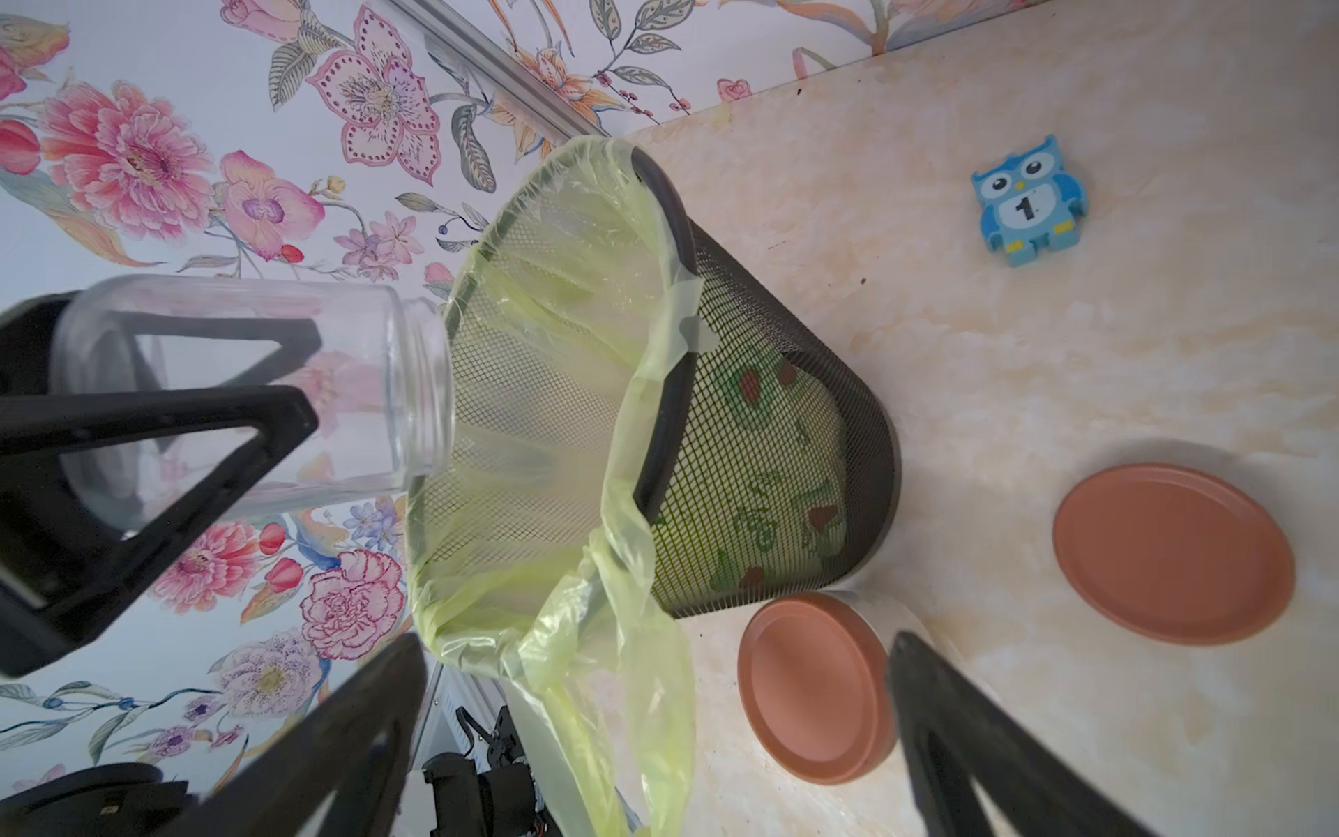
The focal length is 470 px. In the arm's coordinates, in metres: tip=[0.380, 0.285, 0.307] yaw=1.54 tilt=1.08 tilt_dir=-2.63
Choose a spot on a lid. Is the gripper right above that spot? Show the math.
Lid: at (1174, 553)
Spot straight below the gripper: (984, 633)
Offset right in the image ~ 0.091 m
Offset up in the image ~ 0.036 m
Image right, in the arm's axes = (cos(yaw), sin(yaw)) = (cos(1.54), sin(1.54)) = (0.031, 1.000)
Image up, in the arm's axes = (-sin(yaw), cos(yaw)) = (-1.000, 0.031)
Move = offset right * image right + offset up * image up = 0.091 * (0.031, 1.000) + 0.036 * (-1.000, 0.031) = (-0.033, 0.092) m
Target = tip + move = (0.380, 0.285) + (-0.033, 0.092) = (0.347, 0.377) m
Distance to move = sqrt((-0.033)**2 + 0.092**2) = 0.098 m
Lined up (within 0.02 m)? 0.098 >= 0.02, so no
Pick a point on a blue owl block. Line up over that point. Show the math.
Blue owl block: at (1034, 201)
Spot straight below the gripper: (984, 633)
Offset right in the image ~ 0.087 m
Offset up in the image ~ 0.241 m
Image right, in the arm's axes = (cos(yaw), sin(yaw)) = (cos(1.54), sin(1.54)) = (0.031, 1.000)
Image up, in the arm's axes = (-sin(yaw), cos(yaw)) = (-1.000, 0.031)
Move = offset right * image right + offset up * image up = 0.087 * (0.031, 1.000) + 0.241 * (-1.000, 0.031) = (-0.238, 0.094) m
Target = tip + move = (0.380, 0.285) + (-0.238, 0.094) = (0.142, 0.379) m
Distance to move = sqrt((-0.238)**2 + 0.094**2) = 0.256 m
Lined up already (within 0.02 m)? 0.256 >= 0.02, so no
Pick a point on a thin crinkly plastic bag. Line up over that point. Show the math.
Thin crinkly plastic bag: at (574, 298)
Spot straight below the gripper: (984, 633)
Offset right in the image ~ -0.149 m
Offset up in the image ~ 0.189 m
Image right, in the arm's axes = (cos(yaw), sin(yaw)) = (cos(1.54), sin(1.54)) = (0.031, 1.000)
Image up, in the arm's axes = (-sin(yaw), cos(yaw)) = (-1.000, 0.031)
Move = offset right * image right + offset up * image up = -0.149 * (0.031, 1.000) + 0.189 * (-1.000, 0.031) = (-0.194, -0.143) m
Target = tip + move = (0.380, 0.285) + (-0.194, -0.143) = (0.186, 0.142) m
Distance to move = sqrt((-0.194)**2 + (-0.143)**2) = 0.241 m
Lined up already (within 0.02 m)? 0.241 >= 0.02, so no
